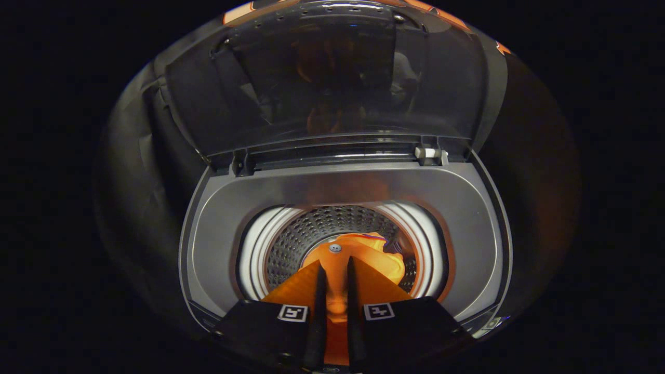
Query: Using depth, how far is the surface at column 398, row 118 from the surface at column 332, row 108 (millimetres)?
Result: 80 millimeters
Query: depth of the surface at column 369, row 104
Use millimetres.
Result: 164 millimeters
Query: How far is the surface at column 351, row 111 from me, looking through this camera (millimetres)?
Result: 173 millimeters
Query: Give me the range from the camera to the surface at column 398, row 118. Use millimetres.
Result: 175 millimeters
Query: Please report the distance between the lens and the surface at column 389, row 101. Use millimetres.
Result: 158 millimeters
